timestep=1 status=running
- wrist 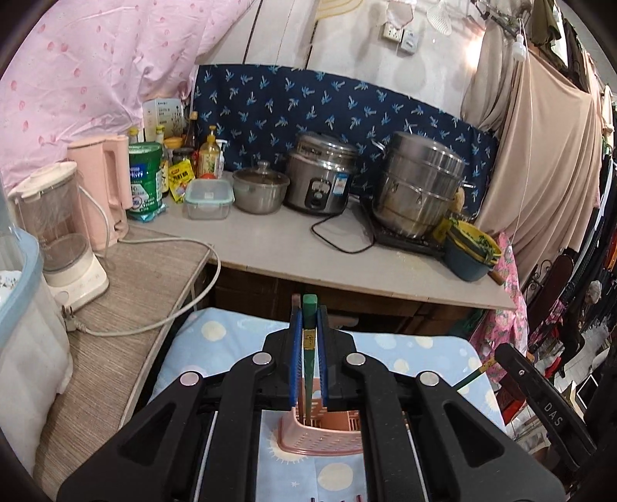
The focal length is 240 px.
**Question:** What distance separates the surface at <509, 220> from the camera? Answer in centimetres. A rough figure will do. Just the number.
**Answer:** 89

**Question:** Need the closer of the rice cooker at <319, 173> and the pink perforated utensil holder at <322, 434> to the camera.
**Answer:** pink perforated utensil holder

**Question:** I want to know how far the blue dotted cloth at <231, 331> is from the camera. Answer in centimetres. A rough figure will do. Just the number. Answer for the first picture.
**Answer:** 41

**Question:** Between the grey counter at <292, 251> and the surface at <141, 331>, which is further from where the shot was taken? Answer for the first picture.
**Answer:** grey counter at <292, 251>

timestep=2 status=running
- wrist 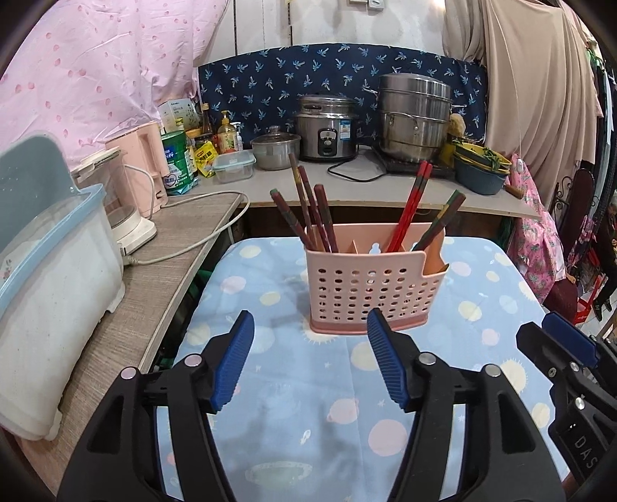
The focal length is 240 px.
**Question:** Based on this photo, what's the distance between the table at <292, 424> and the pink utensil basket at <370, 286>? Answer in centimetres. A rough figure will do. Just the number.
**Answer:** 19

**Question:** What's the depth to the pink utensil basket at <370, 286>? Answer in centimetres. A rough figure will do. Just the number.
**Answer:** 27

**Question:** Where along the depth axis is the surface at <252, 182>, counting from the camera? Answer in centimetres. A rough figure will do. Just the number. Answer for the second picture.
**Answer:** 73

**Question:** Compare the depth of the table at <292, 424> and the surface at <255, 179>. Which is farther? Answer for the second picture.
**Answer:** surface at <255, 179>

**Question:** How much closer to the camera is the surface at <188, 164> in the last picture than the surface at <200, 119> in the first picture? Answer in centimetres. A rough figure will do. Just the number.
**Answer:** 17

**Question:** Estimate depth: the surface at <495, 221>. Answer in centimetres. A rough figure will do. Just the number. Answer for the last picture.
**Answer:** 73

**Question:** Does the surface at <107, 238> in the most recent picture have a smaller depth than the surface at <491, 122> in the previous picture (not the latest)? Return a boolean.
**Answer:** true

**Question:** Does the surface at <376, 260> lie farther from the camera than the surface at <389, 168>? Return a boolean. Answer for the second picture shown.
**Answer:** false

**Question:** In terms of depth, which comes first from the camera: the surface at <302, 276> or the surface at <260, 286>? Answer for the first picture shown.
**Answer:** surface at <302, 276>

